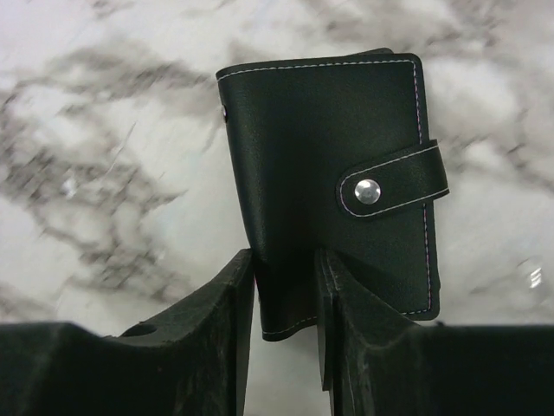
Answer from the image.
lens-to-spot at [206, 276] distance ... 17.3 centimetres
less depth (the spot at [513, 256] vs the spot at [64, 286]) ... the spot at [513, 256]
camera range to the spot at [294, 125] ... 13.8 centimetres
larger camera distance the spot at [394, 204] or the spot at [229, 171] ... the spot at [229, 171]
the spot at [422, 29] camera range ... 15.0 centimetres
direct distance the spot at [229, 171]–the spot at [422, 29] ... 10.0 centimetres
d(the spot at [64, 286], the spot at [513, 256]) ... 20.5 centimetres
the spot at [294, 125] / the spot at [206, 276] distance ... 8.0 centimetres
